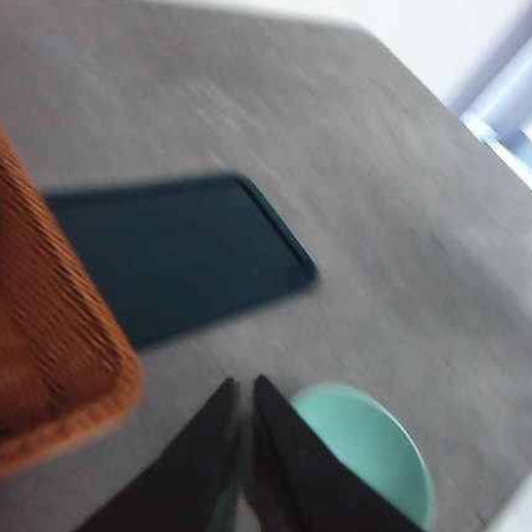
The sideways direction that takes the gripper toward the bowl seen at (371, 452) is right.
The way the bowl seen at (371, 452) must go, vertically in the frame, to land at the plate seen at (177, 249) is up.
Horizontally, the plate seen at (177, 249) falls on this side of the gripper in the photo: left
